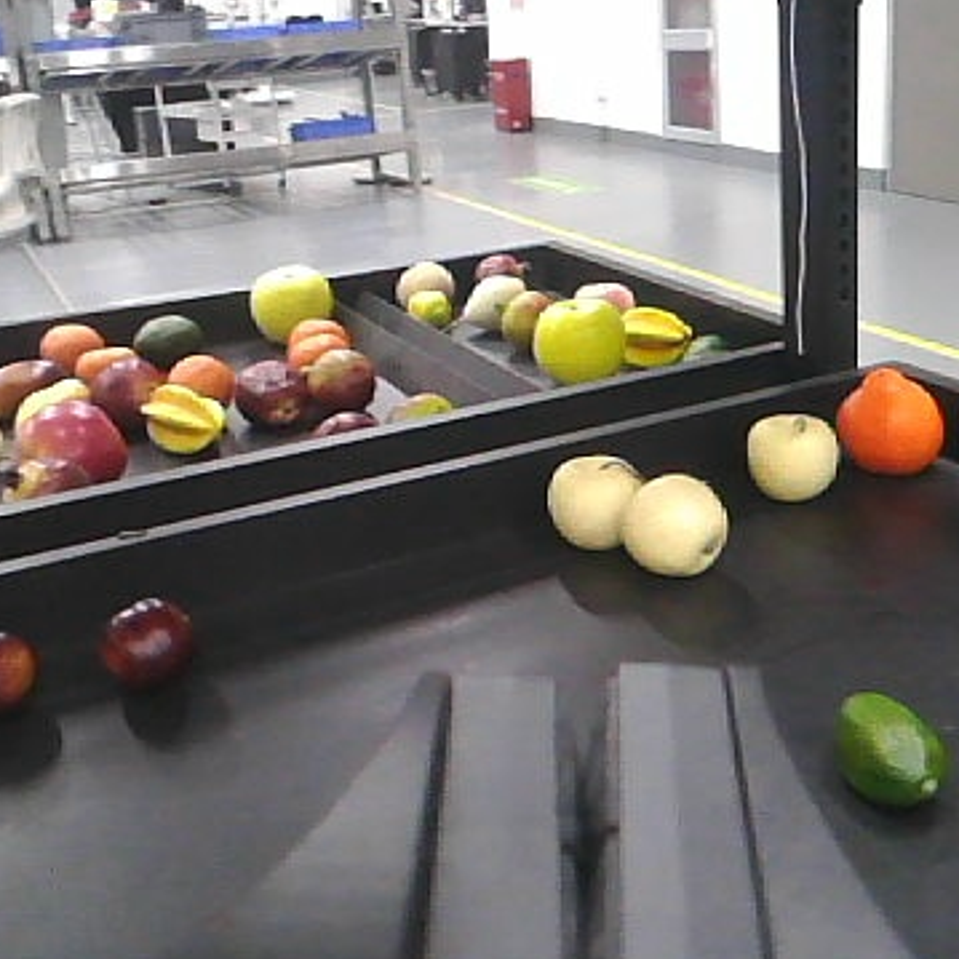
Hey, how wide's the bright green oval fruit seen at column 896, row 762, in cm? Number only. 5.9
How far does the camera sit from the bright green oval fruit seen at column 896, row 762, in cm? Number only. 72.1
